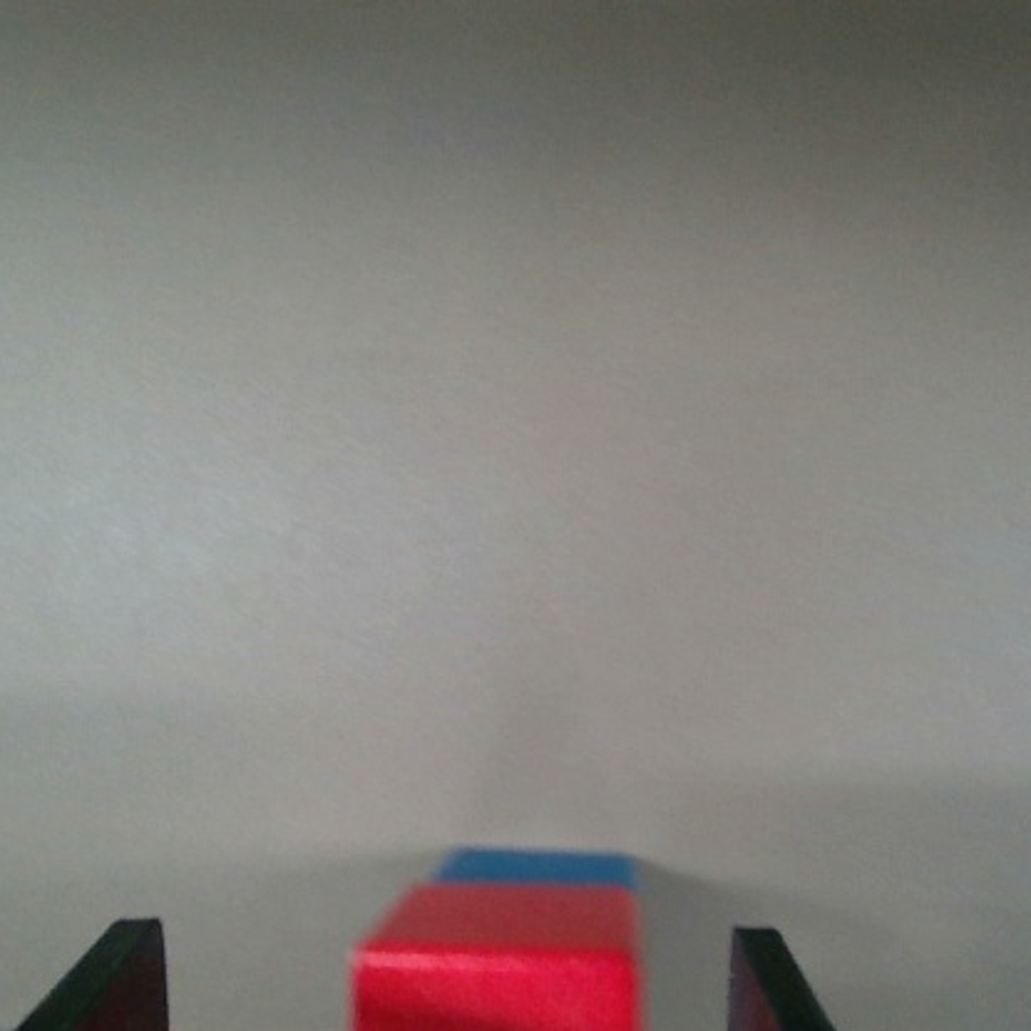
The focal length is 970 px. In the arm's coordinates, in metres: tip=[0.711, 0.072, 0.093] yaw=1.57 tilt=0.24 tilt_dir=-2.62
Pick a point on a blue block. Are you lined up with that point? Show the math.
Blue block: at (545, 868)
Going straight down, the gripper lands at: (470, 931)
Error right in the picture: about 0.007 m
Error up in the picture: about -0.001 m
Picture right, in the arm's axes = (cos(yaw), sin(yaw)) = (cos(1.57), sin(1.57)) = (0.001, 1.000)
Picture up, in the arm's axes = (-sin(yaw), cos(yaw)) = (-1.000, 0.001)
Move = error right * picture right + error up * picture up = 0.007 * (0.001, 1.000) + (-0.001) * (-1.000, 0.001) = (0.001, 0.007) m
Goal = tip + move = (0.711, 0.072) + (0.001, 0.007) = (0.712, 0.079) m
Distance to move = sqrt(0.001^2 + 0.007^2) = 0.007 m
Lined up (within 0.02 m)? 0.007 < 0.02, so yes
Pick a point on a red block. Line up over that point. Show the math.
Red block: at (495, 992)
Going straight down, the gripper lands at: (470, 931)
Error right in the picture: about 0.006 m
Error up in the picture: about -0.008 m
Picture right, in the arm's axes = (cos(yaw), sin(yaw)) = (cos(1.57), sin(1.57)) = (0.001, 1.000)
Picture up, in the arm's axes = (-sin(yaw), cos(yaw)) = (-1.000, 0.001)
Move = error right * picture right + error up * picture up = 0.006 * (0.001, 1.000) + (-0.008) * (-1.000, 0.001) = (0.008, 0.006) m
Goal = tip + move = (0.711, 0.072) + (0.008, 0.006) = (0.719, 0.078) m
Distance to move = sqrt(0.008^2 + 0.006^2) = 0.010 m
Lined up already (within 0.02 m)? 0.010 < 0.02, so yes
